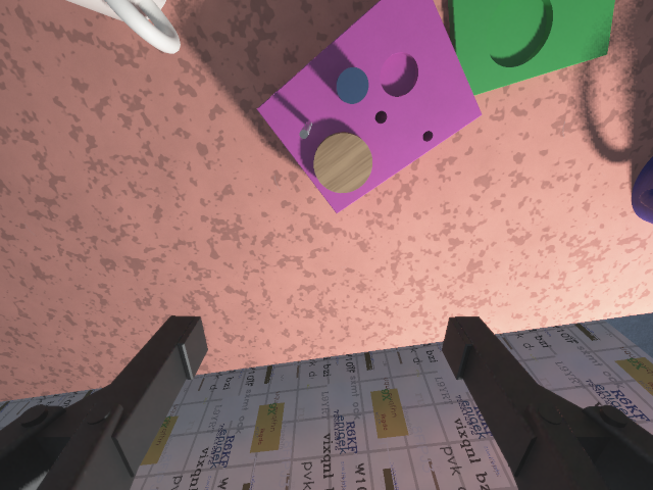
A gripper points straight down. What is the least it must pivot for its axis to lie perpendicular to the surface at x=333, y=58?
About 0 deg
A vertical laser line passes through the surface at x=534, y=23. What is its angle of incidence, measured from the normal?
About 0 deg
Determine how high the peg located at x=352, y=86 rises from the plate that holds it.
About 1.6 cm
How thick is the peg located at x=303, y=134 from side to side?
About 0.4 cm
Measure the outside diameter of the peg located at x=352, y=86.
About 1.9 cm
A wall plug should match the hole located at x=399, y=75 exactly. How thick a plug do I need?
About 2.4 cm
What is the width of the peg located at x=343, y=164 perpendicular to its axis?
About 4.1 cm
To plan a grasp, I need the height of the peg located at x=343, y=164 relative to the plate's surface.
About 0.8 cm
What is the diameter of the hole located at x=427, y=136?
About 0.7 cm
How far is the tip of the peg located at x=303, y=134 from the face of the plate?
About 5.8 cm
